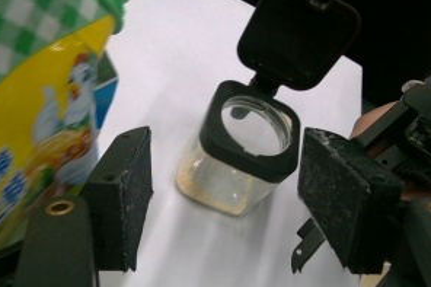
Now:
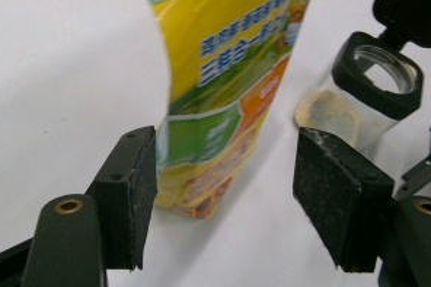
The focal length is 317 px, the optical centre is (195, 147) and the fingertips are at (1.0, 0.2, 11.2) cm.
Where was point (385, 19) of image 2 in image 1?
[253, 63]
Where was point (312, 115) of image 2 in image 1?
[194, 182]
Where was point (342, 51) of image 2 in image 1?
[208, 113]
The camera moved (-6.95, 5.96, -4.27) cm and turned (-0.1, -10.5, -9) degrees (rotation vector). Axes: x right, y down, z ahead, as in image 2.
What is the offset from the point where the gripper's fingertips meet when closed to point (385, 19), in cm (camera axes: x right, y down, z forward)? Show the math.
Match in image 1: (253, 63)
Lens distortion: small
With the camera's turn undone = (253, 63) rotated by (0.1, 10.5, 9) degrees = (329, 73)
Disparity in x = 329 - 385 = -56 px
Pixels from centre = 329 - 195 = 134 px
Depth = (focal length · move right - pixels from centre · move ahead) / disparity = (317 · (-6.95) - 134 · (-4.27)) / (-56) = (-2203.15 - (-572.18)) / (-56) = -1630.97 / (-56) = 29.1 cm
Right of the camera ≈ 17.6 cm
Down from the camera ≈ -11.9 cm
From the fingertips = (right, down, depth) - fingertips = (17.6, -11.9, 29.1) - (1.0, 0.2, 11.2) = (16.6, -12.1, 17.9) cm
If I closed now, would that point be between the fingertips? no
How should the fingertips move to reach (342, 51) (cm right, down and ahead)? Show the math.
Match in image 1: (208, 113)
Lens distortion: small
With the camera's turn undone = (208, 113) rotated by (0.1, 10.5, 9) degrees = (272, 119)
Disparity in x = 272 - 342 = -70 px
Pixels from centre = 272 - 195 = 77 px
Depth = (focal length · move right - pixels from centre · move ahead) / disparity = (317 · (-6.95) - 77 · (-4.27)) / (-70) = (-2203.15 - (-328.79)) / (-70) = -1874.36 / (-70) = 26.8 cm
Right of the camera = (x - centre x) · depth / focal length = (342 - 195) · 26.8 / 317 = 12.4 cm
Down from the camera = (y - centre y) · depth / focal length = (51 - 147) · 26.8 / 317 = -8.1 cm
From the fingertips = (right, down, depth) - fingertips = (12.4, -8.1, 26.8) - (1.0, 0.2, 11.2) = (11.4, -8.3, 15.6) cm
If I closed now, would that point be between the fingertips? no
